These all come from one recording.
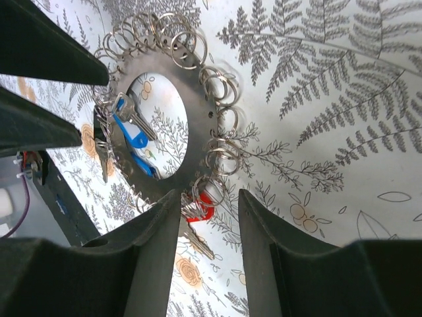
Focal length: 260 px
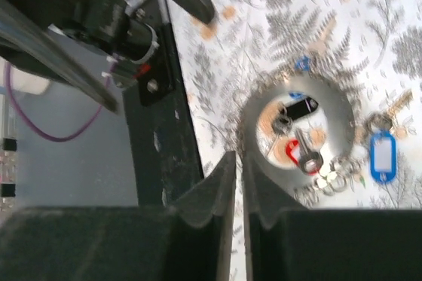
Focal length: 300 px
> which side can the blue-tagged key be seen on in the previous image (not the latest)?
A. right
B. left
B.
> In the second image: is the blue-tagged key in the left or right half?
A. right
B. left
A.
